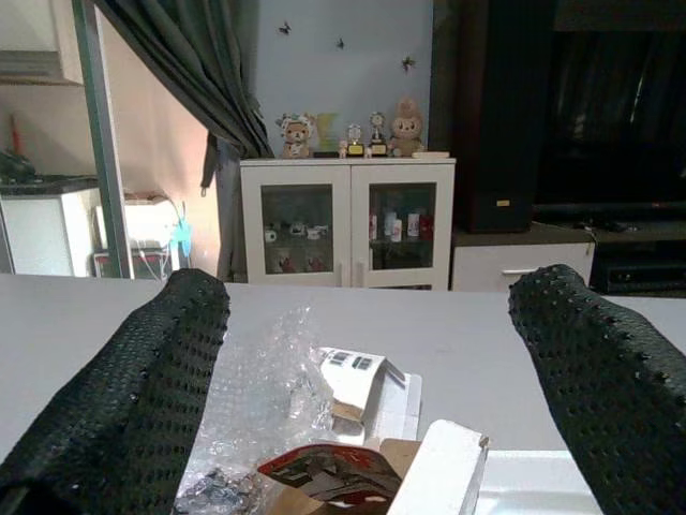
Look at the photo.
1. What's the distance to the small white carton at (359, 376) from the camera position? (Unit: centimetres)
It's roughly 30.1 cm from the lens.
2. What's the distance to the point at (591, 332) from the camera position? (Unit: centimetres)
Somewhere near 7.4 cm.
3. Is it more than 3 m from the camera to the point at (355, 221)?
No.
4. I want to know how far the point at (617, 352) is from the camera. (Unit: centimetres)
Its depth is about 6.8 cm.
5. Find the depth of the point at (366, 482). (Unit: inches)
Estimated at 8.3 in.
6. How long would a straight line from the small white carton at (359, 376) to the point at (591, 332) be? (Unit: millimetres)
It comes to 240 mm.
